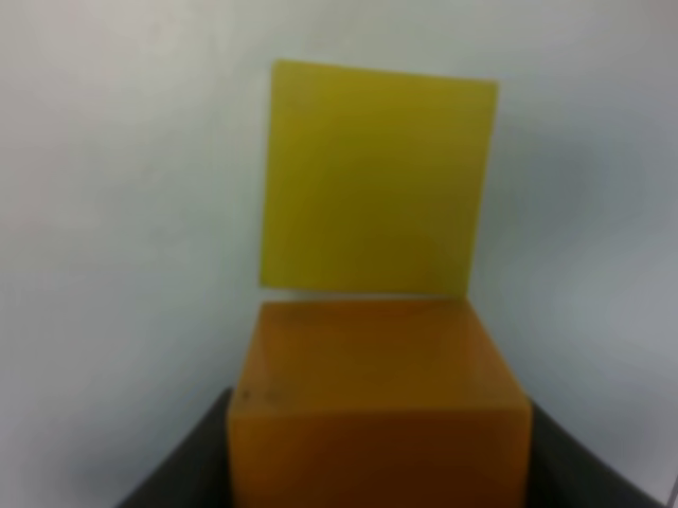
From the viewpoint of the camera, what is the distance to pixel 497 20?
0.150m

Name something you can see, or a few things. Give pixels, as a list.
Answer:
- yellow cube [376, 175]
- orange cube [376, 402]

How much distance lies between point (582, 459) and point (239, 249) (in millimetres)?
87

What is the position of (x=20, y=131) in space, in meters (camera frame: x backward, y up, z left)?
(-0.142, 0.027, 0.070)

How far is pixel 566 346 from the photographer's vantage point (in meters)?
0.171

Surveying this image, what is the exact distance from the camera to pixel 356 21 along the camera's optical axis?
0.146 metres

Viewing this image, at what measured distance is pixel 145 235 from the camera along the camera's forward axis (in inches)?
5.96

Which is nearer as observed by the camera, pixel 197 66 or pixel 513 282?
pixel 197 66

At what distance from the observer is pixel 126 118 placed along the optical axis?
144 millimetres

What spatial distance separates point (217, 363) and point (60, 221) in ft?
0.163

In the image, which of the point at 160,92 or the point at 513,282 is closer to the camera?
the point at 160,92

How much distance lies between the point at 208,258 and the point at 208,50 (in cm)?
4.8

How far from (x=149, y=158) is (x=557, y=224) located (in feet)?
0.330

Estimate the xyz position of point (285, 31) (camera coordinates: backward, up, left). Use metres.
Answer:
(-0.145, 0.050, 0.012)

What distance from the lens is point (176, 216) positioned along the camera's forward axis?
0.151 meters

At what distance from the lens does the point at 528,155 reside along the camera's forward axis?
0.159 meters

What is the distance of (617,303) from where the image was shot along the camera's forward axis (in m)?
0.170
